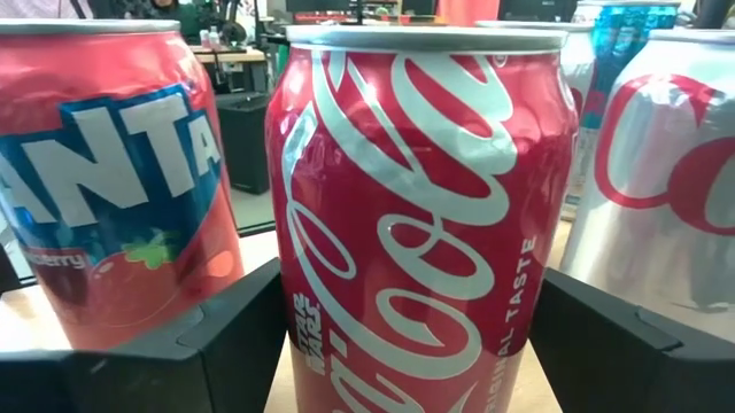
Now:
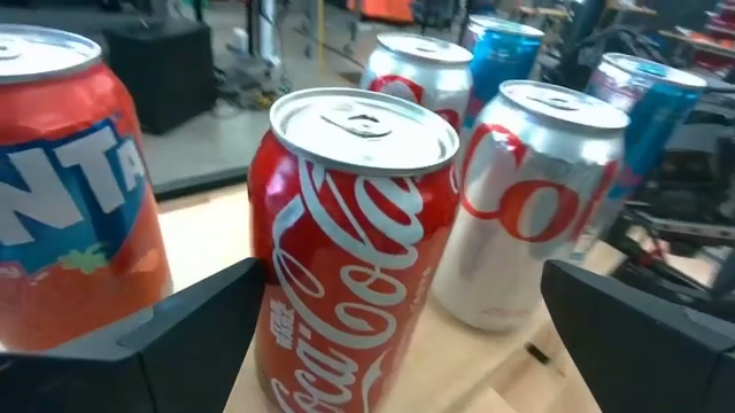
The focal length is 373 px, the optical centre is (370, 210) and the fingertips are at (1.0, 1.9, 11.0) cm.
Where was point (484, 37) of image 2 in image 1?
[601, 14]
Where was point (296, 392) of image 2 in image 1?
out of view
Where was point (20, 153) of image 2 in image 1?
[84, 112]
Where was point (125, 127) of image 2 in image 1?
[199, 101]
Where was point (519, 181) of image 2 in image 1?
[705, 142]
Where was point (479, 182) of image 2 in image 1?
[629, 161]
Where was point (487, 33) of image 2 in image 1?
[606, 9]
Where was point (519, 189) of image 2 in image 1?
[705, 154]
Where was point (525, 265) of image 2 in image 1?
[719, 272]
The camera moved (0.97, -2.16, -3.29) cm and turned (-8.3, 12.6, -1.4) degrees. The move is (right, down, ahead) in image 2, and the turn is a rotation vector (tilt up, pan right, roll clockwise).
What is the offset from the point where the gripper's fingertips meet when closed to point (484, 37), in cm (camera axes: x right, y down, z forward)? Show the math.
In image 1: (601, 14)
Lens distortion: small
Corrected for the turn = (601, 14) rotated by (8.3, -12.6, 1.4) degrees = (519, -30)
Parallax in y = -30 - 37 = -67 px
Pixels from centre = -30 - 210 = -240 px
Depth = (focal length * move down - pixels from centre * move ahead) / parallax = (373 * (-2.16) - (-240) * (-3.29)) / (-67) = (-805.68 - 789.6) / (-67) = -1595.28 / (-67) = 23.8 cm
Right of the camera = (x - centre x) * depth / focal length = (484 - 370) * 23.8 / 373 = 7.3 cm
Down from the camera = (y - centre y) * depth / focal length = (37 - 210) * 23.8 / 373 = -11.0 cm
From the fingertips = (right, down, depth) - fingertips = (7.3, -11.0, 23.8) - (1.0, 1.9, 11.0) = (6.3, -12.9, 12.8) cm
Between the fingers? no
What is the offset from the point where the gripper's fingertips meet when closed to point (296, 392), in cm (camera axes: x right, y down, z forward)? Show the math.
In image 1: out of view, so can't triangulate
Depth by eye ~ 13.0 cm
Right of the camera = (x - centre x) * depth / focal length = (296 - 370) * 13.0 / 373 = -2.6 cm
Down from the camera = (y - centre y) * depth / focal length = (392 - 210) * 13.0 / 373 = 6.3 cm
From the fingertips = (right, down, depth) - fingertips = (-2.6, 6.3, 13.0) - (1.0, 1.9, 11.0) = (-3.6, 4.4, 2.0) cm
Between the fingers? no
